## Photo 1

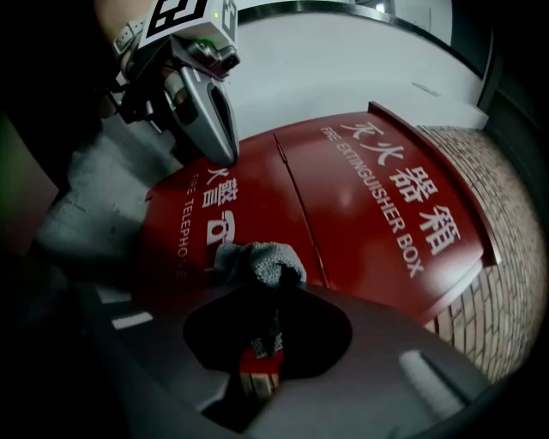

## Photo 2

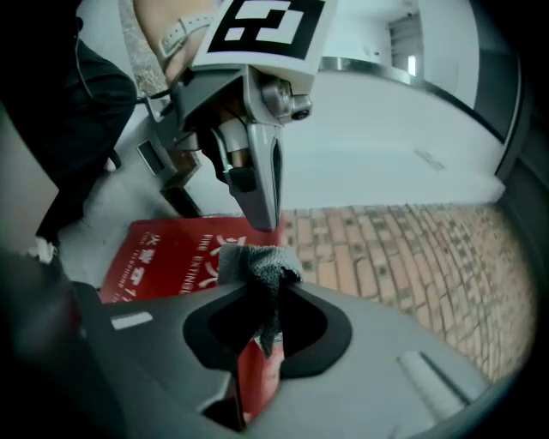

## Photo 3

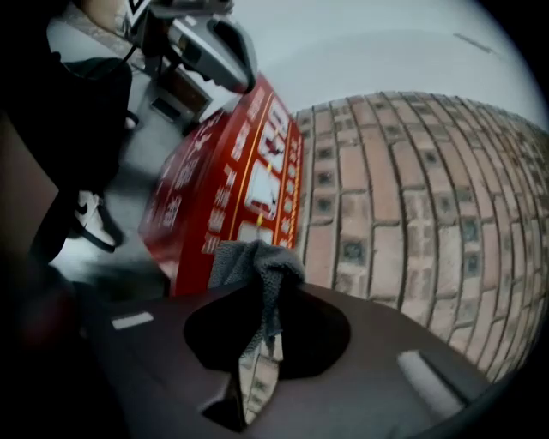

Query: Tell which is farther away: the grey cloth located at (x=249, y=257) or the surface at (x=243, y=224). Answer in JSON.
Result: {"estimate": "surface at (x=243, y=224)"}
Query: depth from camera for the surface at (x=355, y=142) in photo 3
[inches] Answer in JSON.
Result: {"estimate_in": 9.9}
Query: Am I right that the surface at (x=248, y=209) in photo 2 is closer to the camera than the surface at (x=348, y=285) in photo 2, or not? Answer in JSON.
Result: {"estimate": true}
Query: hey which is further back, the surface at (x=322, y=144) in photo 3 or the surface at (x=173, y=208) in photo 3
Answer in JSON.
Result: {"estimate": "surface at (x=322, y=144) in photo 3"}
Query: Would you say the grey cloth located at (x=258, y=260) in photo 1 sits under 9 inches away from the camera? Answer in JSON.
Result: {"estimate": true}
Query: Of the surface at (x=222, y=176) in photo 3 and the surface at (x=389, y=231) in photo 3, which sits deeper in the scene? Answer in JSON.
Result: {"estimate": "surface at (x=389, y=231) in photo 3"}
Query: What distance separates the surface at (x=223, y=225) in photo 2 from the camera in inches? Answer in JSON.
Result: {"estimate_in": 10.5}
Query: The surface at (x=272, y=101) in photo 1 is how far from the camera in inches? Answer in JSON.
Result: {"estimate_in": 13.3}
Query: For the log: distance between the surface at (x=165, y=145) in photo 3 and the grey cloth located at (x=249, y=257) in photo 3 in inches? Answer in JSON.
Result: {"estimate_in": 28.9}
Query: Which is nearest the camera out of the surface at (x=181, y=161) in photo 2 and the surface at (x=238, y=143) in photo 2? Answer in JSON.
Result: {"estimate": "surface at (x=238, y=143) in photo 2"}
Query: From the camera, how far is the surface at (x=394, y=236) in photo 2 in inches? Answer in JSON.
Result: {"estimate_in": 14.5}
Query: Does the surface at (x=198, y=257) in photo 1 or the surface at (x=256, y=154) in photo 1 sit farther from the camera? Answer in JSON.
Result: {"estimate": "surface at (x=256, y=154) in photo 1"}
